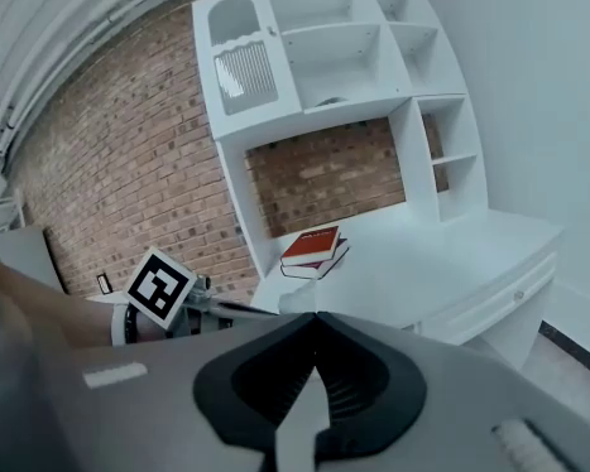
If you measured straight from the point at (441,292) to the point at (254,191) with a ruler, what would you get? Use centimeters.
approximately 83.3 centimeters
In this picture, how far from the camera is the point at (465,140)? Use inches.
approximately 21.7 inches
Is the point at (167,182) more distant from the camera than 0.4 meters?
yes
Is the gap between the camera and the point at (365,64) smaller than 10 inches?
no
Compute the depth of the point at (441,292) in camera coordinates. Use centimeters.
approximately 33.1 centimeters
